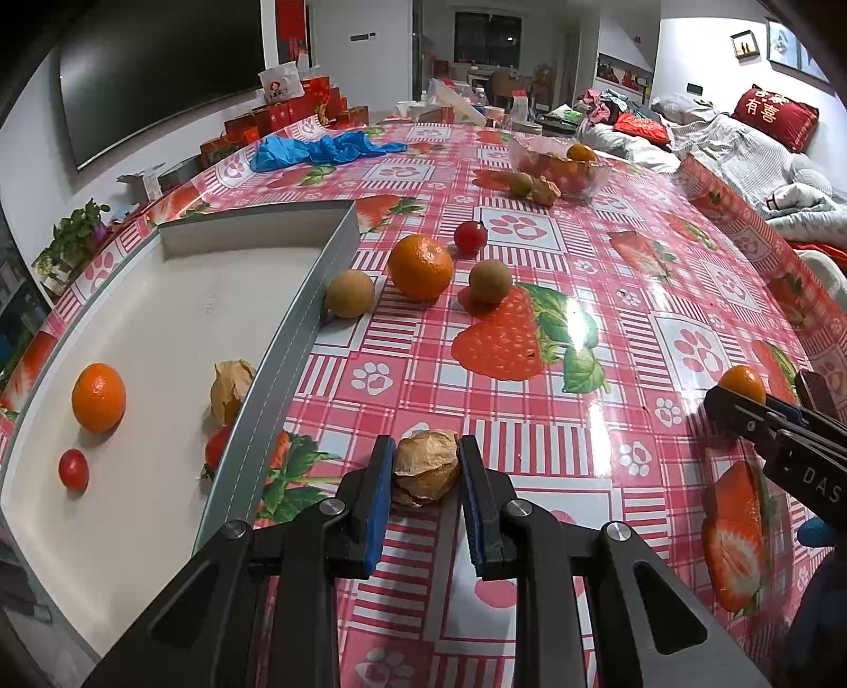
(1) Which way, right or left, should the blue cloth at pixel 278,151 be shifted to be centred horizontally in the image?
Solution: Right.
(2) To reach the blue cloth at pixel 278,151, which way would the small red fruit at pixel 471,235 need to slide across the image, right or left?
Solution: Left.
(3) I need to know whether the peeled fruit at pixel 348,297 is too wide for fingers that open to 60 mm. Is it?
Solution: No.
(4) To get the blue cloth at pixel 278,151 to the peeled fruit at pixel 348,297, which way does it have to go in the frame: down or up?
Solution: Down.
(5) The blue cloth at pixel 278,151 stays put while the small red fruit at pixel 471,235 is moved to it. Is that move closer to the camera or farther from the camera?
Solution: Farther.
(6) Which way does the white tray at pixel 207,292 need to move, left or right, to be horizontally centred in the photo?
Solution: Right.
